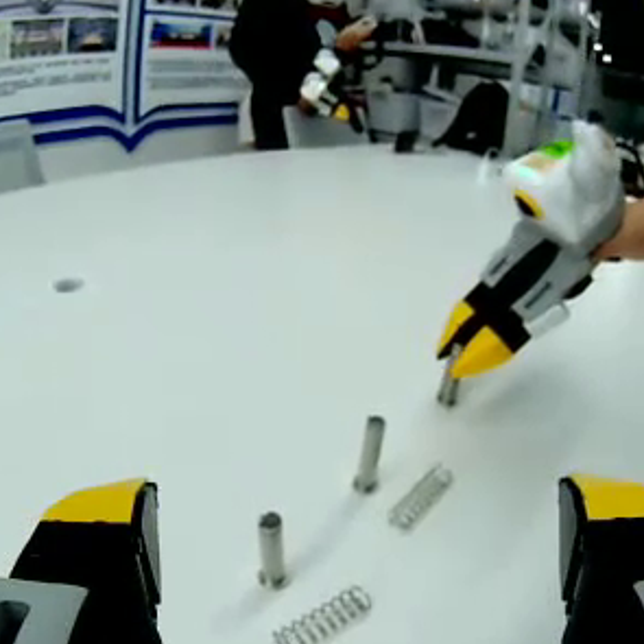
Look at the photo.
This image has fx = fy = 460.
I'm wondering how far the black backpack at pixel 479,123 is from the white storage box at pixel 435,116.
45.1 centimetres
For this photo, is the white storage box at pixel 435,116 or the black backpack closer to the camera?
the black backpack
